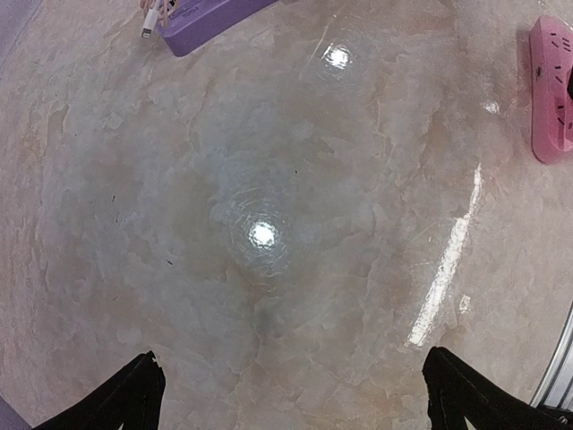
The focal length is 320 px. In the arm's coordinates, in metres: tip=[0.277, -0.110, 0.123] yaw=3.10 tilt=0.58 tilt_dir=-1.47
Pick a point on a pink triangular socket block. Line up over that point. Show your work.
Pink triangular socket block: at (553, 147)
Going straight down, the gripper lands at: (305, 309)
Error right in the picture ≈ 0.196 m
Error up in the picture ≈ 0.107 m
Picture right, in the arm's axes = (cos(yaw), sin(yaw)) = (cos(3.10), sin(3.10)) = (-0.999, 0.042)
Picture up, in the arm's axes = (-sin(yaw), cos(yaw)) = (-0.042, -0.999)
Move = error right · picture right + error up · picture up = 0.196 · (-0.999, 0.042) + 0.107 · (-0.042, -0.999) = (-0.200, -0.099) m
New position = tip + move = (0.277, -0.110) + (-0.200, -0.099) = (0.077, -0.209) m
Distance to move = √((-0.200)² + (-0.099)²) = 0.223 m
Lined up before moving (within 0.02 m)? 0.223 ≥ 0.02, so no
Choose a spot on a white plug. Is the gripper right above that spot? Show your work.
White plug: at (152, 17)
Going straight down, the gripper lands at: (305, 309)
Error right in the picture ≈ -0.094 m
Error up in the picture ≈ 0.194 m
Picture right, in the arm's axes = (cos(yaw), sin(yaw)) = (cos(3.10), sin(3.10)) = (-0.999, 0.042)
Picture up, in the arm's axes = (-sin(yaw), cos(yaw)) = (-0.042, -0.999)
Move = error right · picture right + error up · picture up = -0.094 · (-0.999, 0.042) + 0.194 · (-0.042, -0.999) = (0.086, -0.198) m
New position = tip + move = (0.277, -0.110) + (0.086, -0.198) = (0.363, -0.308) m
Distance to move = √(0.086² + (-0.198)²) = 0.216 m
Lined up (within 0.02 m)? 0.216 ≥ 0.02, so no
